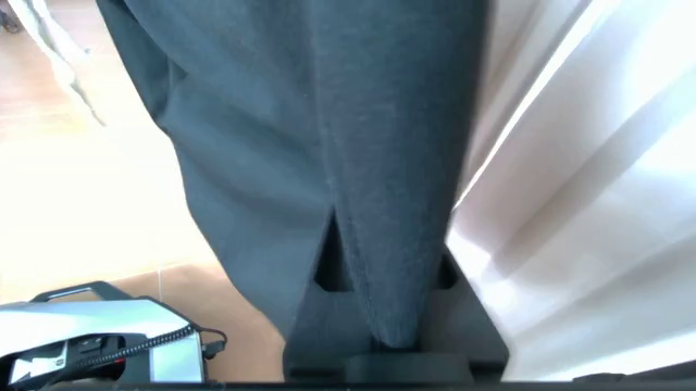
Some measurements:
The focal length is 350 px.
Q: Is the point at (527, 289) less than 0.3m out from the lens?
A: nope
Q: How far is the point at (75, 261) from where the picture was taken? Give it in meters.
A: 1.132m
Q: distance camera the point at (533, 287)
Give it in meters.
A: 0.734m
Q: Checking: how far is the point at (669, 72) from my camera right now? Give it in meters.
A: 0.467m
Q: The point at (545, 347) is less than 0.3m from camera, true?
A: nope
